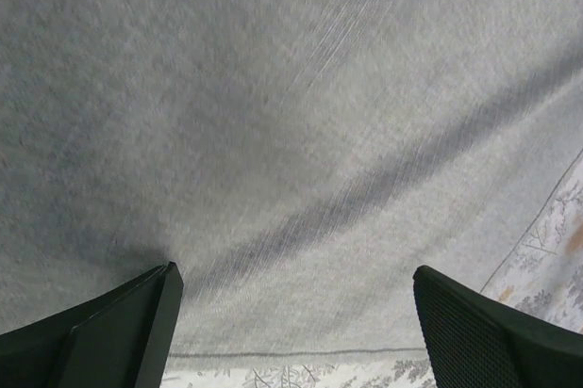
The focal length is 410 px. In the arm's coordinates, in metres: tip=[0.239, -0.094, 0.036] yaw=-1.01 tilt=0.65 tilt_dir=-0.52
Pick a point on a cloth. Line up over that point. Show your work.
Cloth: at (305, 140)
Where the gripper would land: (259, 234)
Gap right in the image ~ 0.023 m
Gap up in the image ~ 0.036 m
Image right, in the arm's axes = (cos(yaw), sin(yaw)) = (cos(-1.01), sin(-1.01)) = (0.532, -0.847)
Image up, in the arm's axes = (-sin(yaw), cos(yaw)) = (0.847, 0.532)
Move = gap right * image right + gap up * image up = 0.023 * (0.532, -0.847) + 0.036 * (0.847, 0.532) = (0.043, 0.000) m
Goal = tip + move = (0.239, -0.094) + (0.043, 0.000) = (0.282, -0.094) m
Distance to move = sqrt(0.043**2 + 0.000**2) = 0.043 m
Lined up already (within 0.02 m)? 0.043 >= 0.02, so no
